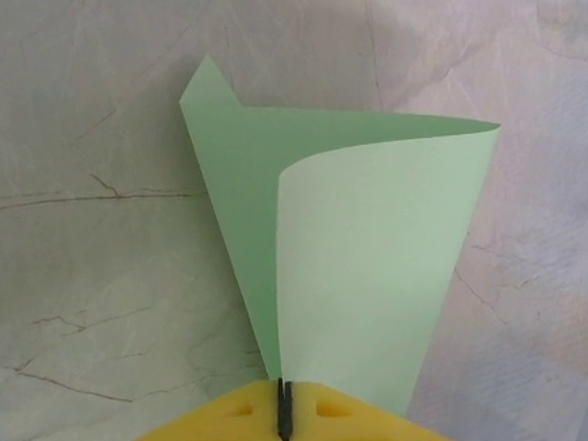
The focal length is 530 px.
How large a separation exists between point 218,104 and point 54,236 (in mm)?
44

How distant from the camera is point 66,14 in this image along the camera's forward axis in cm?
9.3

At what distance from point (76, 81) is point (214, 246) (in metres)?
0.052

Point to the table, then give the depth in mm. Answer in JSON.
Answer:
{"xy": [19, 89], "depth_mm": 91}

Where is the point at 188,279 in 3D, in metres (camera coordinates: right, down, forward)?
(-0.026, 0.014, 0.130)

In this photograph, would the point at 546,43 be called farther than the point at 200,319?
Yes

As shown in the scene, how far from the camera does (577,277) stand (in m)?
0.392

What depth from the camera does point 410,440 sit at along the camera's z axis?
70 millimetres

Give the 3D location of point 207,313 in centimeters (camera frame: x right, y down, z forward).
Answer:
(-2.2, 2.4, 13.7)

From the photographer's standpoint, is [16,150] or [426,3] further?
[426,3]

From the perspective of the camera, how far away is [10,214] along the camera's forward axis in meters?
0.096

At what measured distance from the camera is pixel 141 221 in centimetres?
11.6

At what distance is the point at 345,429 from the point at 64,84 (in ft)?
0.251

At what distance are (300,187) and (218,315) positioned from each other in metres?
0.047

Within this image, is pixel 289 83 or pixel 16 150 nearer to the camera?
pixel 16 150

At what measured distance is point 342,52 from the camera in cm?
14.8

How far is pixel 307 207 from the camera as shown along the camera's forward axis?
0.116 m

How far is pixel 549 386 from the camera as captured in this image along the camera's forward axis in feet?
1.370
